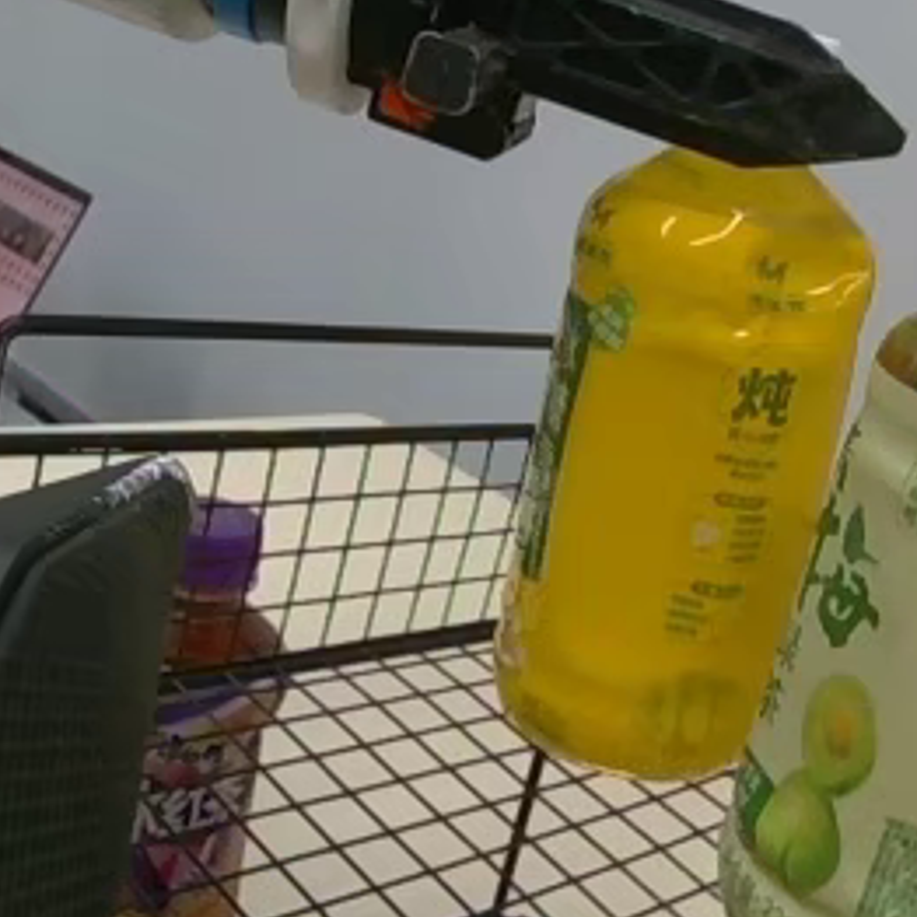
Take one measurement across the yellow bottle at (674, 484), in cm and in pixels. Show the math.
Actual span ≈ 12.0 cm
Edge pixels: (610, 769), (746, 168)
Apparent span = sqrt((746 - 610)^2 + (769 - 168)^2) = 616 px
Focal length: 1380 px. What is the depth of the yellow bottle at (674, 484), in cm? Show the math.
Depth = focal length * actual span / apparent span = 1380 * 12.0 / 616 = 26.9 cm
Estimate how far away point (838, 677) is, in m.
0.222
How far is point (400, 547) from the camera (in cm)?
72.8
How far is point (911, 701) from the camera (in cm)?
21.0
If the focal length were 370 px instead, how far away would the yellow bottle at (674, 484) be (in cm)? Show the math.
Depth = focal length * actual span / apparent span = 370 * 12.0 / 616 = 7.2 cm
